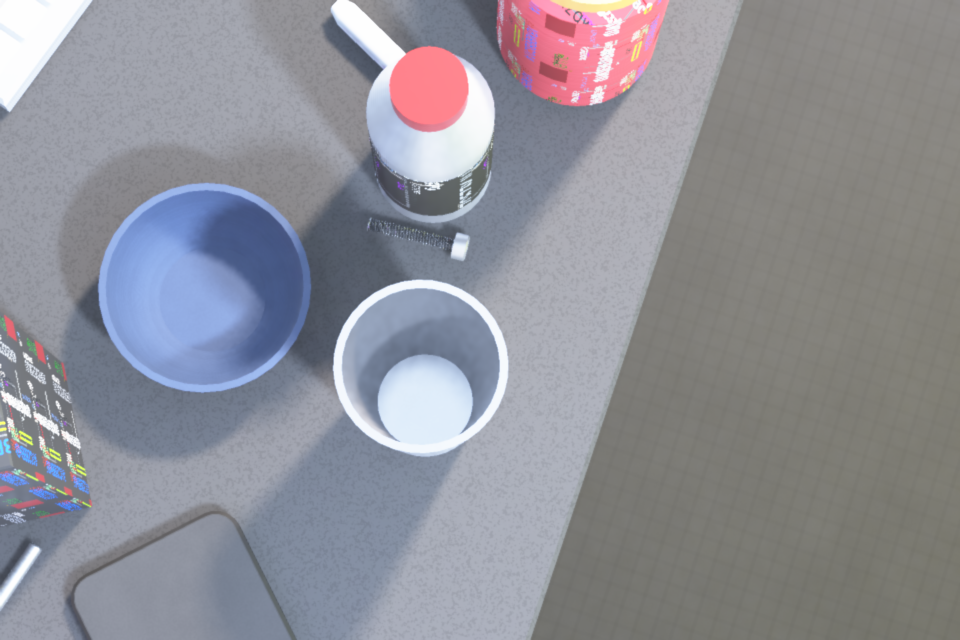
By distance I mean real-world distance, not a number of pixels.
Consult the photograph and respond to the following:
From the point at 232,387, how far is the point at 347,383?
8.3 cm

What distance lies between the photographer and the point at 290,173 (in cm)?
101.0

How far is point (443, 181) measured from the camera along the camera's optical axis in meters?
0.927

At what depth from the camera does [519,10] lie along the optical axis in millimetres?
914

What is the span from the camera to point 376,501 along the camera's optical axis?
0.988 meters

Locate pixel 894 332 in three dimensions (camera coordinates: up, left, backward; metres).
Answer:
(-0.009, -0.308, -1.732)

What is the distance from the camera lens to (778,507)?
1.711 meters

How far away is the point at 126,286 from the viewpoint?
984 millimetres

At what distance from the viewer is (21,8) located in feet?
3.290

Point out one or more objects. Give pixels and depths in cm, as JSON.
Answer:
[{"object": "plug", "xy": [366, 33], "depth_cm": 100.7}, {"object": "cup", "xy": [420, 367], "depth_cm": 99.3}]

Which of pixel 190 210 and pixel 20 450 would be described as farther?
pixel 190 210

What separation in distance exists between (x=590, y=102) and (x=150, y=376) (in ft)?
0.728

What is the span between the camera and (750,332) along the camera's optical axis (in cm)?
173.1

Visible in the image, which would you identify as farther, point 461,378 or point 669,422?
point 669,422

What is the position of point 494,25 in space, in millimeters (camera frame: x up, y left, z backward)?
(129, -6, -1021)

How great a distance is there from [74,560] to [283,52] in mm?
237

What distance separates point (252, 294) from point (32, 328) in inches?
3.76
